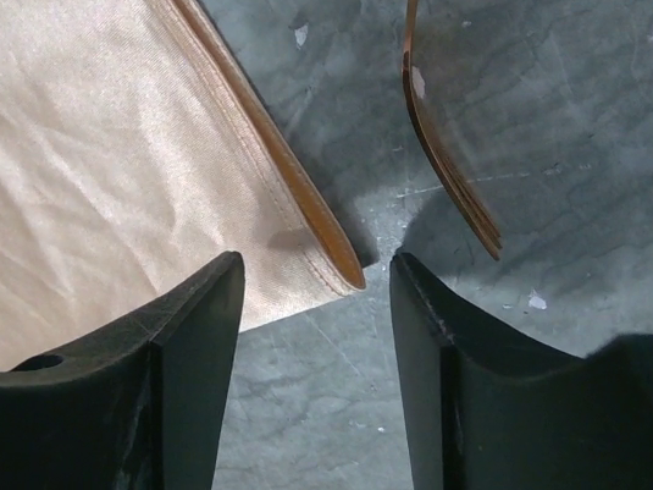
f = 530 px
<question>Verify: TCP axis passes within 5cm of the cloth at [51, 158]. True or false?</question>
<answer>false</answer>
